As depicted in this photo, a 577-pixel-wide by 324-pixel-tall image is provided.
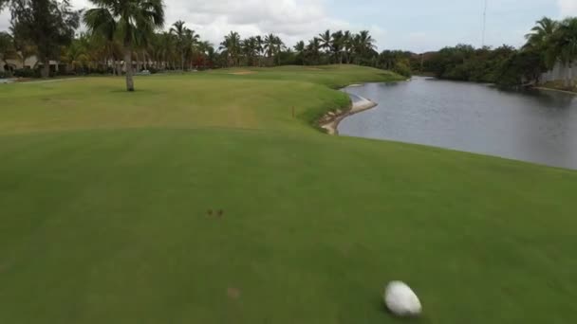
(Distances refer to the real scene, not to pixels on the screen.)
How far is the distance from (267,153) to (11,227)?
564 centimetres

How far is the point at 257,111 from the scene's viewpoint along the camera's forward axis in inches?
1182

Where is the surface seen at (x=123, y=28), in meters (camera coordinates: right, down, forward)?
(-12.25, -9.92, 33.19)

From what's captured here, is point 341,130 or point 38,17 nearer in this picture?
point 38,17

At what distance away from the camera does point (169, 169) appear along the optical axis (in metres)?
8.98

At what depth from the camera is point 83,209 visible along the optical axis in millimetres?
6953

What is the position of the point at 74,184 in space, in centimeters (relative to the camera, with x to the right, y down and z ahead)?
(-385, 40, 803)

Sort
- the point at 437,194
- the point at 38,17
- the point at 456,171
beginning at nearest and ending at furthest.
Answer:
the point at 437,194 → the point at 456,171 → the point at 38,17

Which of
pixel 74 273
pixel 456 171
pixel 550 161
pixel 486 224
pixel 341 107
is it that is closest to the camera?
pixel 74 273

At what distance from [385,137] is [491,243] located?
22.8m

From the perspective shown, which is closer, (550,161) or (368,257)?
(368,257)

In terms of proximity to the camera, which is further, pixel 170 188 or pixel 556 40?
pixel 556 40

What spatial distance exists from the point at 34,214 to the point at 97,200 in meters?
0.91

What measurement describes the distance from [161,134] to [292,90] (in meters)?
30.7

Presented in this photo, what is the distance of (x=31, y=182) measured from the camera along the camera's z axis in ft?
26.6

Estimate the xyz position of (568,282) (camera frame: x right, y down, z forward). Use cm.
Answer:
(356, 154, 567)

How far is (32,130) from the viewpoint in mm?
18922

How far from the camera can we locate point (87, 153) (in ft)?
33.4

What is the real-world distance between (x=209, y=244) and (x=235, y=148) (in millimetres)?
5244

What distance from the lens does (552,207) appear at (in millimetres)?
8391

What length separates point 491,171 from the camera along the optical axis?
11070mm

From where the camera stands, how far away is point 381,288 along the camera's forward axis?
17.0ft

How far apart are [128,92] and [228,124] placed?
1506 centimetres
